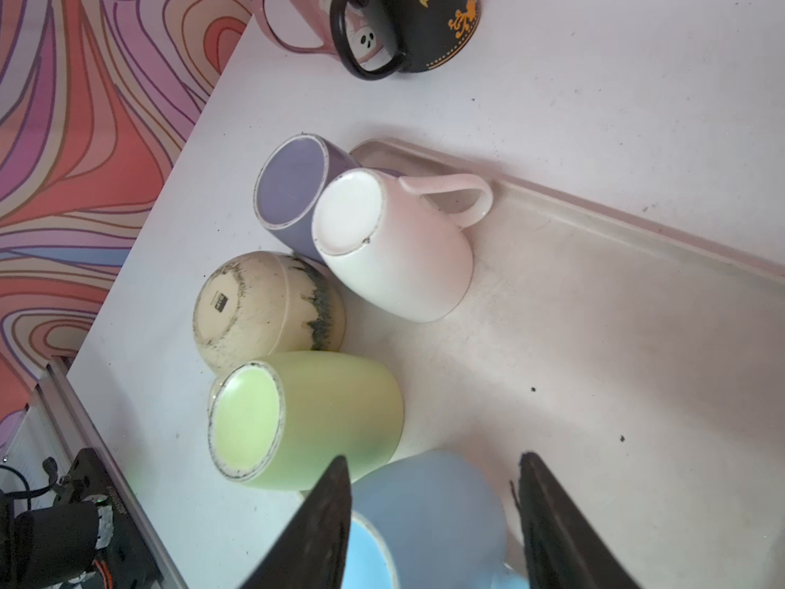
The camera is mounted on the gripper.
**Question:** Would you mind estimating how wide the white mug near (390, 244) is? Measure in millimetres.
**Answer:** About 78 millimetres.

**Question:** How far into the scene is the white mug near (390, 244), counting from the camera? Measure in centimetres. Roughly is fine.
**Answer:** About 20 centimetres.

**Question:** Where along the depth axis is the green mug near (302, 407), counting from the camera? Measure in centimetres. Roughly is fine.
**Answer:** About 19 centimetres.

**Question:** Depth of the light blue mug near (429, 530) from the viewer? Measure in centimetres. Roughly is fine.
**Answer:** About 16 centimetres.

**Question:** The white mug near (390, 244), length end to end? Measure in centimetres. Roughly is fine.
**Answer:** About 11 centimetres.

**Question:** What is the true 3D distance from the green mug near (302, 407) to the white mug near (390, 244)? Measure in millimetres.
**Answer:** About 95 millimetres.

